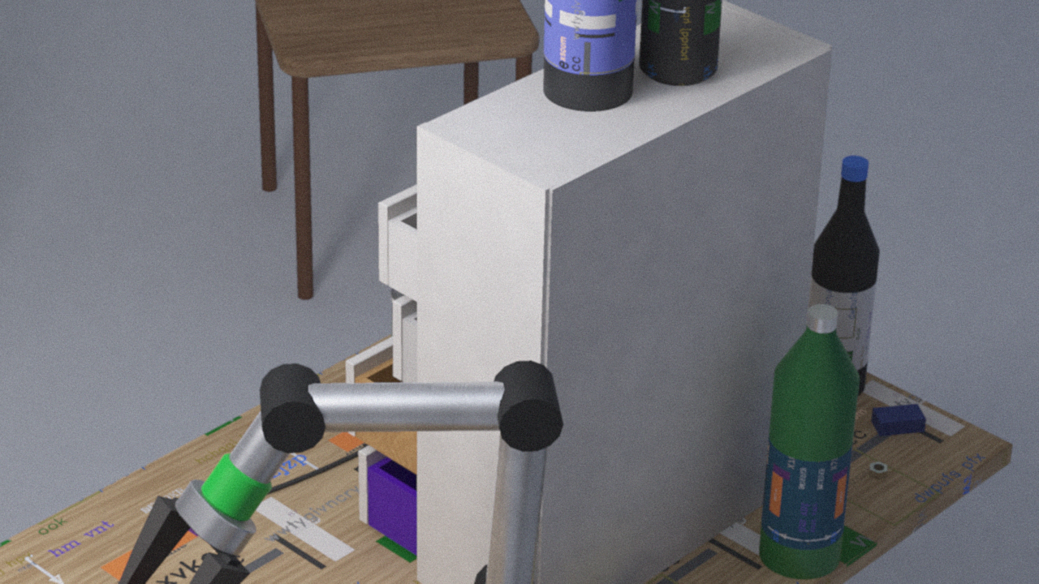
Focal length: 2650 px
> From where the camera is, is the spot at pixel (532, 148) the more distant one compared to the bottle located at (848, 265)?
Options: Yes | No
No
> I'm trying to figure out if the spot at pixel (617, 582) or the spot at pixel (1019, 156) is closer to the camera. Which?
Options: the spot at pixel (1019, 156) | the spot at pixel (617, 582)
the spot at pixel (617, 582)
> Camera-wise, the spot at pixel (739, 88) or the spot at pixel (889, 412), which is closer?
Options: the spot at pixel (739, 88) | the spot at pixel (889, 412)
the spot at pixel (739, 88)
